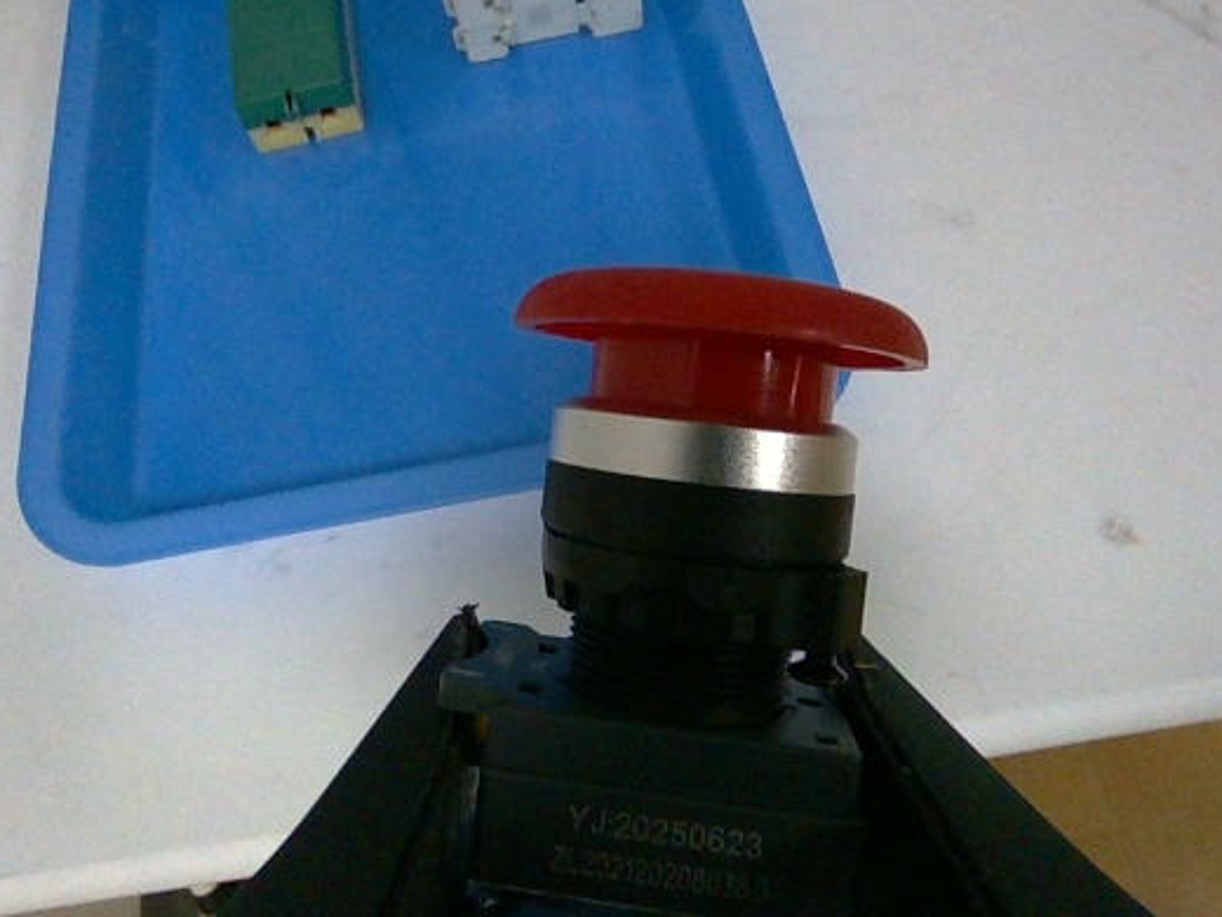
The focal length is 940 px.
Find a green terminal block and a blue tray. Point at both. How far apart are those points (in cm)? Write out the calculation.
Green terminal block: at (285, 8), depth ≈ 36.5 cm
Blue tray: at (280, 349), depth ≈ 33.5 cm
Offset in the image plane ≈ 13.6 cm
Depth offset = 36.5 − 33.5 = 3.0 cm
Total distance = √(offset in the image plane² + depth offset²) = √(13.6² + 3.0²) = 13.9 cm
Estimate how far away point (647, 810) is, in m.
0.073
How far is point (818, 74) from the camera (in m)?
0.360
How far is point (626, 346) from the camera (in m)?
0.083
